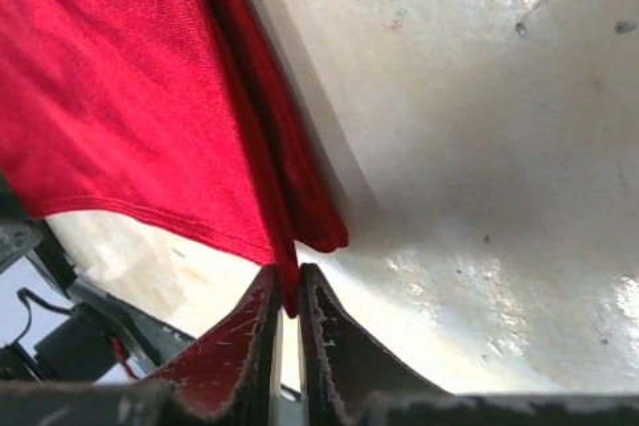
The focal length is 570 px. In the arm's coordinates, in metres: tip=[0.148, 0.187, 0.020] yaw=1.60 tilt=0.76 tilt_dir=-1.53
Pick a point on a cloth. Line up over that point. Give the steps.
Cloth: at (94, 52)
Going straight down, the gripper lands at: (315, 249)
Error right in the picture ≈ -0.086 m
Error up in the picture ≈ 0.023 m
Picture right, in the arm's axes = (cos(yaw), sin(yaw)) = (cos(1.60), sin(1.60)) = (-0.029, 1.000)
Picture up, in the arm's axes = (-sin(yaw), cos(yaw)) = (-1.000, -0.029)
Move = error right * picture right + error up * picture up = -0.086 * (-0.029, 1.000) + 0.023 * (-1.000, -0.029) = (-0.021, -0.087) m
New position = tip + move = (0.148, 0.187) + (-0.021, -0.087) = (0.127, 0.100) m
Length of the move = sqrt((-0.021)^2 + (-0.087)^2) = 0.089 m
Lined up before the move (within 0.02 m)? 0.089 >= 0.02, so no
